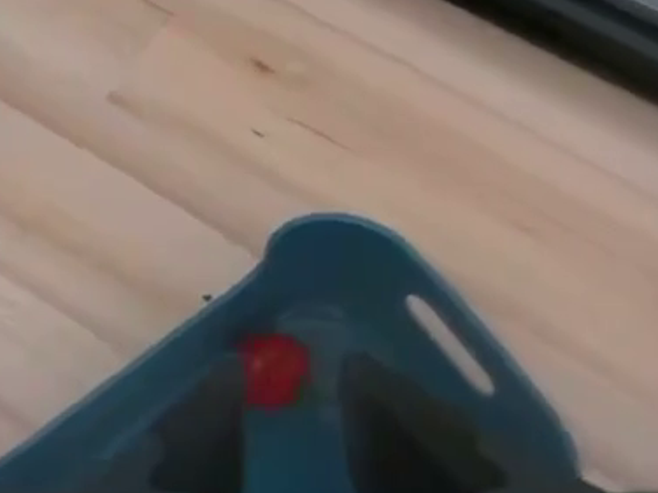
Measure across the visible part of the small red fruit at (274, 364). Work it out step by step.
Physical size ≈ 2.4 cm
Edges: (274, 334), (274, 409)
Size in the image = 409 − 334 = 75 px
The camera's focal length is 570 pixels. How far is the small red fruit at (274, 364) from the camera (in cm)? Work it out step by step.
Distance = focal length × physical size / size in the image = 570 × 2.4 / 75 = 18.2 cm
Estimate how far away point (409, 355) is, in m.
0.175
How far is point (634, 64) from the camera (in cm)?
21.4
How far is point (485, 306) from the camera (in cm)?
20.0
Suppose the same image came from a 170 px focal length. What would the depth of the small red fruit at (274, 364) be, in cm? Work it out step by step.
Distance = focal length × physical size / size in the image = 170 × 2.4 / 75 = 5.4 cm
